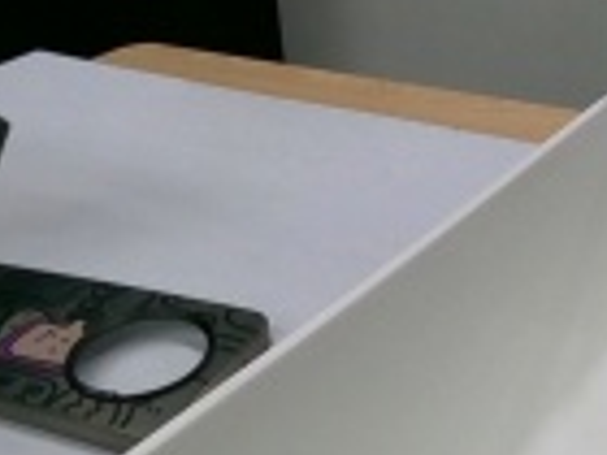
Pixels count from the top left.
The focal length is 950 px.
<question>Note to self: check how much farther the point at (149, 58) is from the camera than the point at (444, 158). Report lengths in cm. Number only.</question>
<answer>28.3</answer>
<question>Note to self: check how much farther the point at (583, 62) is from the camera than the point at (249, 422). Report lengths in cm. Number only.</question>
<answer>137.9</answer>
<question>Note to self: check how much farther the point at (136, 97) is from the camera than the point at (119, 314). Report lengths in cm. Number only.</question>
<answer>27.5</answer>
<question>Give the depth of the point at (62, 88) relative to the camera. Report lengths in cm. Number only.</question>
<answer>68.1</answer>
<question>Using depth, how far is the point at (119, 314) from the point at (62, 88) (cm)? Number only.</question>
<answer>35.1</answer>
